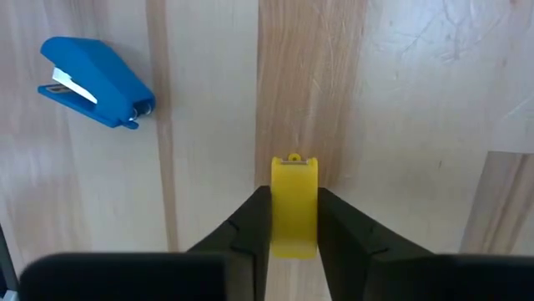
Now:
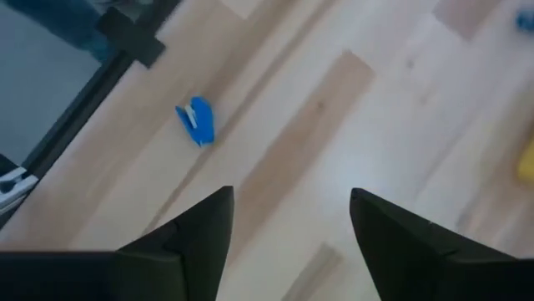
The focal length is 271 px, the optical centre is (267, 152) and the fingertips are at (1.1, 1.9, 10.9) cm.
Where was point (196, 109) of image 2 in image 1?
[67, 66]
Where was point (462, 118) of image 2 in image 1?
out of view
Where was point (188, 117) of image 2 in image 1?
[72, 90]
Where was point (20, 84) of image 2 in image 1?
out of view
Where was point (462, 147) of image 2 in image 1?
out of view
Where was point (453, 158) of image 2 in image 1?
out of view
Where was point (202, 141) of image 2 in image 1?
[130, 114]
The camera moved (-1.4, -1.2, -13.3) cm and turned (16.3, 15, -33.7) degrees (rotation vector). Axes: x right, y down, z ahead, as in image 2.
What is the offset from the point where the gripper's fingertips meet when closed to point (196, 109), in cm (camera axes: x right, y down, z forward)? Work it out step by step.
In image 1: (67, 66)
Lens distortion: small
Corrected for the turn = (67, 66) rotated by (-16.3, -15, 33.7) degrees = (45, 7)
Parallax in x = 45 - 196 = -151 px
Pixels from centre = 45 - 267 = -222 px
Depth = (focal length × move right - pixels from centre × move ahead) / parallax = (271 × (-1.4) - (-222) × (-13.3)) / (-151) = (-379.4 - 2952.6) / (-151) = -3332 / (-151) = 22.1 cm
Right of the camera = (x - centre x) × depth / focal length = (196 - 267) × 22.1 / 271 = -5.8 cm
Down from the camera = (y - centre y) × depth / focal length = (109 - 152) × 22.1 / 271 = -3.5 cm
From the fingertips = (right, down, depth) - fingertips = (-5.8, -3.5, 22.1) - (1.1, 1.9, 10.9) = (-6.9, -5.4, 11.2) cm
Is that point where the fingertips would close? no
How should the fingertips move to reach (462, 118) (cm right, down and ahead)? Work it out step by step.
In image 1: out of view, so can't triangulate
Depth by eye ≈ 24.3 cm
Right of the camera ≈ 17.7 cm
Down from the camera ≈ -3.1 cm
From the fingertips = (right, down, depth) - fingertips = (17.7, -3.1, 24.3) - (1.1, 1.9, 10.9) = (16.6, -5.0, 13.4) cm
Is that point where the fingertips would close? no
